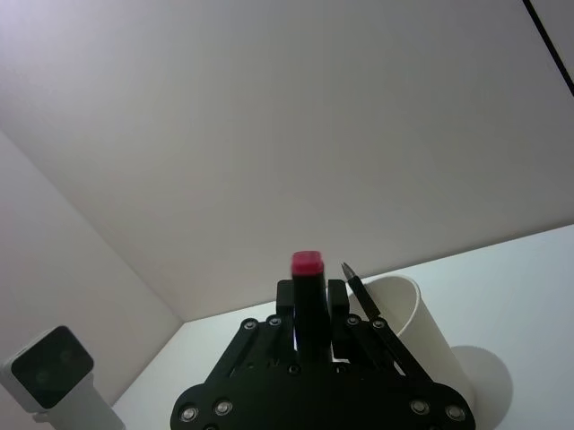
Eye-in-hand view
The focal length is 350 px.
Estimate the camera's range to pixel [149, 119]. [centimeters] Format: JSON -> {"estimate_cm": 59.6}
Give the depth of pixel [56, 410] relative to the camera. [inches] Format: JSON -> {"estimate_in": 9.6}
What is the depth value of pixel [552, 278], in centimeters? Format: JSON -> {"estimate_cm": 34.1}
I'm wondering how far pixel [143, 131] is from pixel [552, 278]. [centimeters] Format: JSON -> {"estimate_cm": 62.0}
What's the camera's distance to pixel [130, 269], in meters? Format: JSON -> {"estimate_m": 0.958}
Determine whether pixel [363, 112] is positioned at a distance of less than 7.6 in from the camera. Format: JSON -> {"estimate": false}
